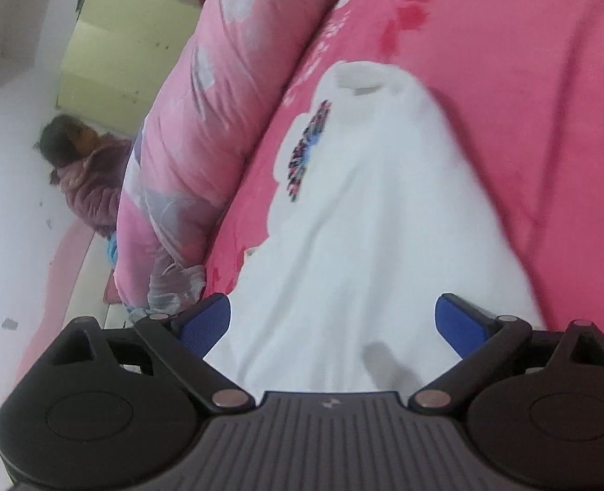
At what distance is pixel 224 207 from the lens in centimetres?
74.3

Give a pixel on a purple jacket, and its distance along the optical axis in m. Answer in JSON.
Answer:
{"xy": [90, 181], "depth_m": 0.961}

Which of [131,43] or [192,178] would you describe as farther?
[131,43]

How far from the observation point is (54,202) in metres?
1.623

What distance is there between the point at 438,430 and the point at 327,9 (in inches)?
28.33

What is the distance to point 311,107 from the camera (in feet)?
1.590

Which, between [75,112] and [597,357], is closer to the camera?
[597,357]

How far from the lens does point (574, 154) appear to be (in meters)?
0.129

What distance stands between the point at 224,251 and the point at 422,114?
1.728 ft

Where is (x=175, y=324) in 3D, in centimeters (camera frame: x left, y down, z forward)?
(3.8, 2.4, 9.7)

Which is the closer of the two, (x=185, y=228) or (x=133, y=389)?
(x=133, y=389)

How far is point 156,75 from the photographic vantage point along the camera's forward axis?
194.1 cm

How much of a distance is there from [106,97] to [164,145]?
1894 millimetres

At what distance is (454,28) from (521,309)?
0.260 meters

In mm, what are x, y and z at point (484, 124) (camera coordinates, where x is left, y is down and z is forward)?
(-119, -79, 193)

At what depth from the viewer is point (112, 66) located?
183.5cm

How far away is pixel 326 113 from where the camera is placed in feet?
1.419

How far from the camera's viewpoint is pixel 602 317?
0.327ft
